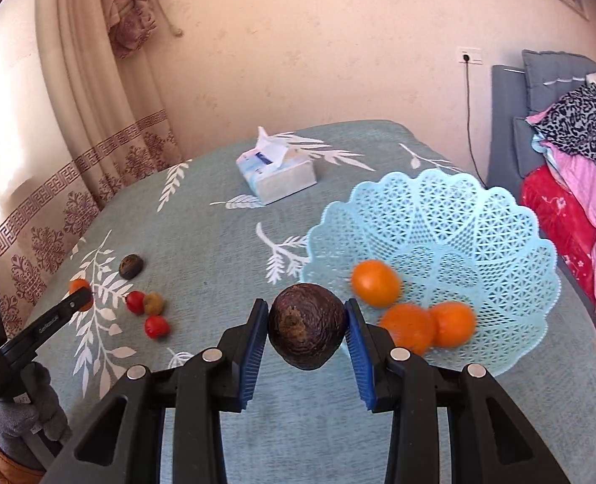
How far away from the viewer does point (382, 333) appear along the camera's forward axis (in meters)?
0.090

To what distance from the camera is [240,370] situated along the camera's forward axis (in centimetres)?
7.2

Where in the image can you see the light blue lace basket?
[454, 219]

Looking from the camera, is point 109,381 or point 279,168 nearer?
point 109,381

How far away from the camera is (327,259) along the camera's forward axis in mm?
224

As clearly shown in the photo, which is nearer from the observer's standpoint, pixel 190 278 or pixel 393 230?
pixel 393 230

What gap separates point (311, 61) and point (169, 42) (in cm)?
65.3

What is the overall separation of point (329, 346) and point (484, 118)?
159.0 cm

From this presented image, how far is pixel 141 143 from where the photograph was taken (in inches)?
28.72

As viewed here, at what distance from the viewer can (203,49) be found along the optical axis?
835 millimetres

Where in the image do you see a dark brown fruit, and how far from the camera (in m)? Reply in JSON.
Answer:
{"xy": [307, 331], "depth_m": 0.101}

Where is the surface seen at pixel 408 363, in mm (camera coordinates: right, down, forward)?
(34, 38, 69)

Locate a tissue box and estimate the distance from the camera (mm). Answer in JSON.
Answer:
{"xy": [275, 173], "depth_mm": 354}

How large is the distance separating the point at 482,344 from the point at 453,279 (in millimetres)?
73

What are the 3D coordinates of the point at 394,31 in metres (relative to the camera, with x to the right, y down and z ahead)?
(0.427, -0.950, 0.812)

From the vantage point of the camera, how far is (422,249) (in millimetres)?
241

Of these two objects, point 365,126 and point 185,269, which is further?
point 365,126

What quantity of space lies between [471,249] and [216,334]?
10.37 inches

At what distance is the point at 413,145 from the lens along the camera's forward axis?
429 millimetres

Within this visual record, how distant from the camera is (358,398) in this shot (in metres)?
0.156
